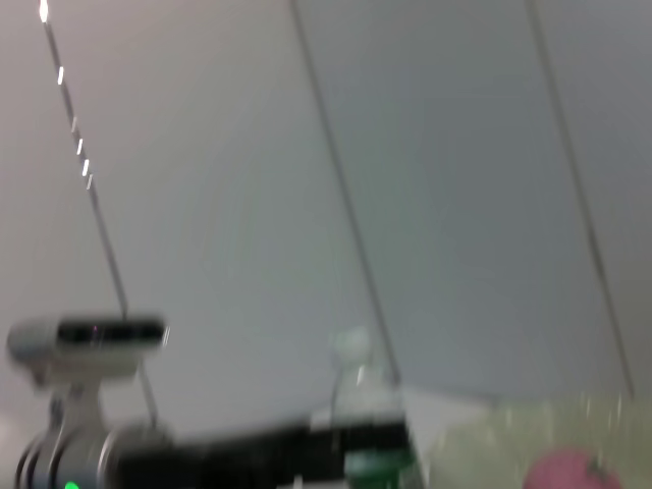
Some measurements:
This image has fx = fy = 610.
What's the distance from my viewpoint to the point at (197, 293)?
34.0 inches
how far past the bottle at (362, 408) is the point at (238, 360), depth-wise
16.9 inches
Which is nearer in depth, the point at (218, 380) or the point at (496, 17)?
the point at (496, 17)
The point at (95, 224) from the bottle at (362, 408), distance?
20.9 inches
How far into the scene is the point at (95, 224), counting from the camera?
32.7 inches
